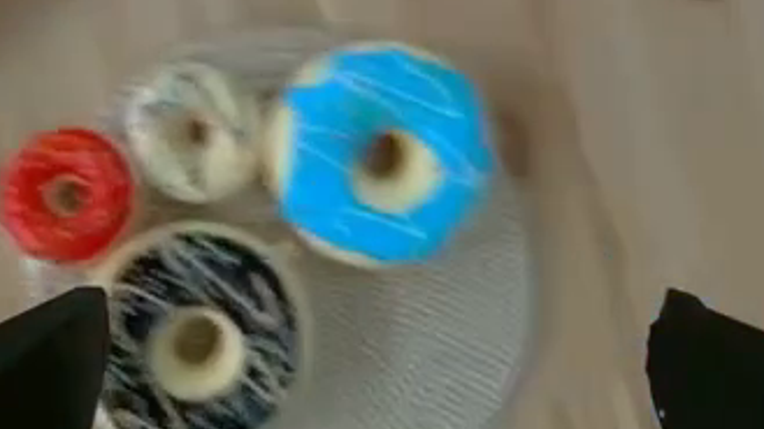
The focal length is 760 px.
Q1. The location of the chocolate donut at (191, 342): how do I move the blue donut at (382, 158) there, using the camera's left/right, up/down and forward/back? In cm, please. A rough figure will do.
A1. 6cm to the left, 6cm down, 1cm back

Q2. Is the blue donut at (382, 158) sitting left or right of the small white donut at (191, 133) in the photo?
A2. right

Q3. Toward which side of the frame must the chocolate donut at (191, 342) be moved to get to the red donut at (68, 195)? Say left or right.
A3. left

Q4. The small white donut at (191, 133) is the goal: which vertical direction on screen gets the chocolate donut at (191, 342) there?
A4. up

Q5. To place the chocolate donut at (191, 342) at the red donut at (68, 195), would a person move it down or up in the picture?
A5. up

